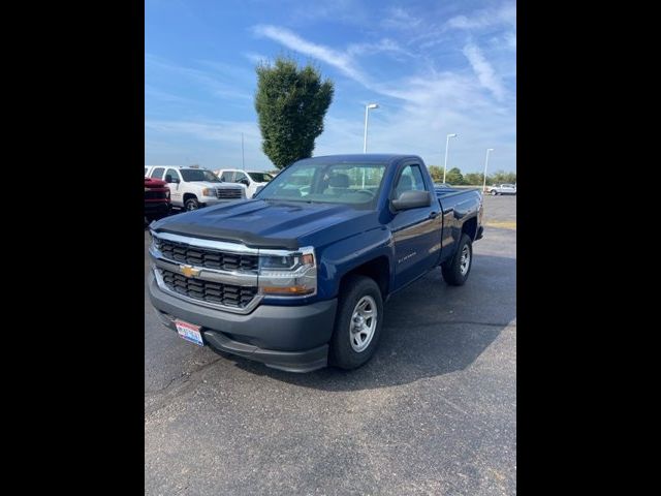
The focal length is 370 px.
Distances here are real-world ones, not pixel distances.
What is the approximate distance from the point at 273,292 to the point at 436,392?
1513 millimetres

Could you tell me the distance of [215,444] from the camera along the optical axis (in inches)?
90.3

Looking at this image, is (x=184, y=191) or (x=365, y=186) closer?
(x=365, y=186)

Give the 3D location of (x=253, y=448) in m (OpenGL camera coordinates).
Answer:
(-0.47, -1.23, -2.25)

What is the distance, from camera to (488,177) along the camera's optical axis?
6172 cm

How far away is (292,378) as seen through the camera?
304 centimetres

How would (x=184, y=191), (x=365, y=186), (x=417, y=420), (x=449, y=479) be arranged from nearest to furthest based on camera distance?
(x=449, y=479), (x=417, y=420), (x=365, y=186), (x=184, y=191)

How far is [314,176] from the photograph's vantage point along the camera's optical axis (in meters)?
4.29

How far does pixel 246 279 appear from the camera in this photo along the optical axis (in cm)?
249

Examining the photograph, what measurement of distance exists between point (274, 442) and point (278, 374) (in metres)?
0.82

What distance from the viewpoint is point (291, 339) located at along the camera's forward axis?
2459 millimetres

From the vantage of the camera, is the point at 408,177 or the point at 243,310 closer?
the point at 243,310

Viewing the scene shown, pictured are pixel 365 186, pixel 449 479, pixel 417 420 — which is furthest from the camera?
pixel 365 186

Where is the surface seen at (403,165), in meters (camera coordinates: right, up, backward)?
(0.81, 0.91, -4.05)

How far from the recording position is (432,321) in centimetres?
425

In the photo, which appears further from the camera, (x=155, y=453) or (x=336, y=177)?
(x=336, y=177)

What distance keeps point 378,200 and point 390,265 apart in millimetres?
617

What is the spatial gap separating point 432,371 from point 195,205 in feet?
38.6

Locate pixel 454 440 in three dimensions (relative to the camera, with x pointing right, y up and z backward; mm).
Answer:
(788, -1219, -2316)

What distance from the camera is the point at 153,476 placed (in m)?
2.04

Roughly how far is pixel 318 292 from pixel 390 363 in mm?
1226

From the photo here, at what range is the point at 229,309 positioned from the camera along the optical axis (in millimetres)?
2564

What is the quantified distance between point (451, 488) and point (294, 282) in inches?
57.4
